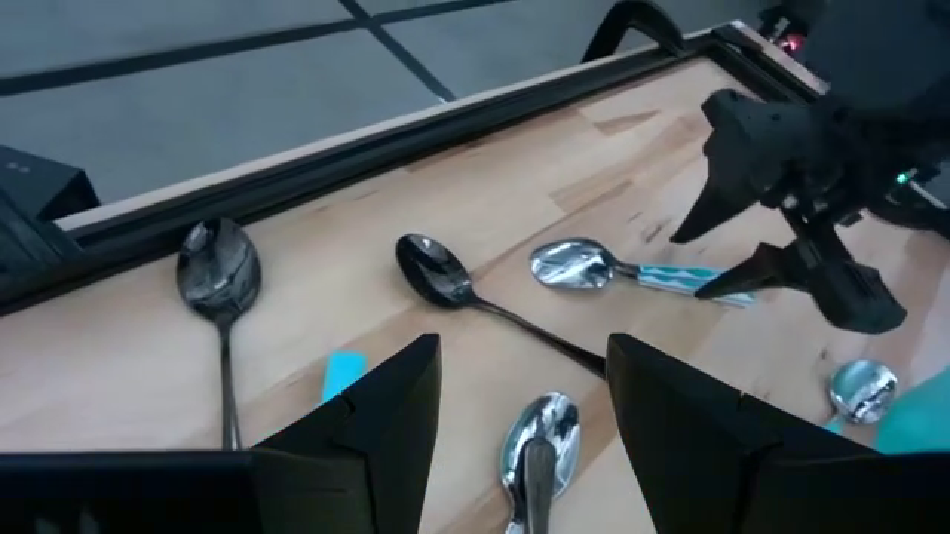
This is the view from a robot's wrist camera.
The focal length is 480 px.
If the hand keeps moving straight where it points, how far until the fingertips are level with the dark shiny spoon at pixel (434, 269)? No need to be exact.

16 cm

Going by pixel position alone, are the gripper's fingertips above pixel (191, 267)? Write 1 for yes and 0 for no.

0

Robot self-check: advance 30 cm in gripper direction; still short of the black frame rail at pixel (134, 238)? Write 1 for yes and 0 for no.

0

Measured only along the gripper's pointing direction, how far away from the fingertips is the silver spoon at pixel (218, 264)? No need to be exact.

13 cm

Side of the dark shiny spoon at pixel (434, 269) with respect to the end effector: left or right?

left

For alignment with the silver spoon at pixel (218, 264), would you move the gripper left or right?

left

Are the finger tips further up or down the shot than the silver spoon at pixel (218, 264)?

down

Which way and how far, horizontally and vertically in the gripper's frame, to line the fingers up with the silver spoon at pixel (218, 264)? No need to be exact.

left by 14 cm; down by 2 cm

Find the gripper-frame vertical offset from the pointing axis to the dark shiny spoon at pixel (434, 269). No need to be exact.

down by 4 cm

